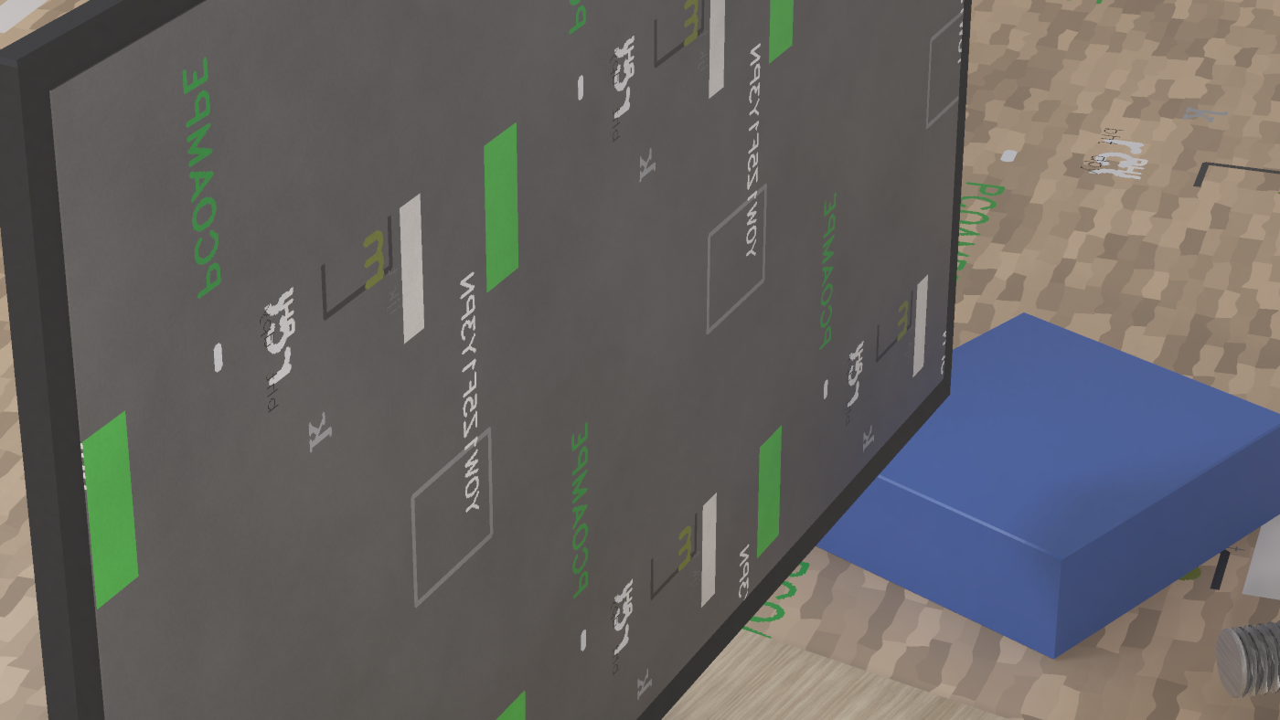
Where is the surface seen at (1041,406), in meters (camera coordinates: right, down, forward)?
(0.159, 0.018, 1.271)

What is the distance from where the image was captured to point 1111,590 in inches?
47.38

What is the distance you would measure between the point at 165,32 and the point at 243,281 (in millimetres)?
71

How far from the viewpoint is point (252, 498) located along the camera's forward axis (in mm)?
731

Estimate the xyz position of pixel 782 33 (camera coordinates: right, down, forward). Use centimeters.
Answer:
(4.2, -9.7, 95.4)

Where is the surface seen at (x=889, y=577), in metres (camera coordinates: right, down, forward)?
(0.096, 0.083, 1.237)

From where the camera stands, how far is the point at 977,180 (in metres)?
1.568

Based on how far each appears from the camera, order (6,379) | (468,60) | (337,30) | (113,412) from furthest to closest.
(6,379)
(468,60)
(337,30)
(113,412)

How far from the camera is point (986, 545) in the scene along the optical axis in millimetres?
1194

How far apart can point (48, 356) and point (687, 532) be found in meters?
0.355

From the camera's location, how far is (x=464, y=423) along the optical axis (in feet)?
2.688

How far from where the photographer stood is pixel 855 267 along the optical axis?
3.455 ft

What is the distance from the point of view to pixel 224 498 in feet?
2.360

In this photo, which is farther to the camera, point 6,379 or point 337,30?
point 6,379

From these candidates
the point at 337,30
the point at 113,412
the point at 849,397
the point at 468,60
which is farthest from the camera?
the point at 849,397

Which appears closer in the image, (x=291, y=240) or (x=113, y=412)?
(x=113, y=412)

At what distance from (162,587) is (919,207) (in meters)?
0.453

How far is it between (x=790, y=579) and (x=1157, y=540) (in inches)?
5.53

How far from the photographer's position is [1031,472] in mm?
1224

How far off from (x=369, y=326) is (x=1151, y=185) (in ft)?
2.828

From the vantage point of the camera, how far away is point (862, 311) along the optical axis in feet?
3.505

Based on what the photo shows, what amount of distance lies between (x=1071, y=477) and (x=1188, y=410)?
0.075m

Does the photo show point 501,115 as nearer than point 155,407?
No
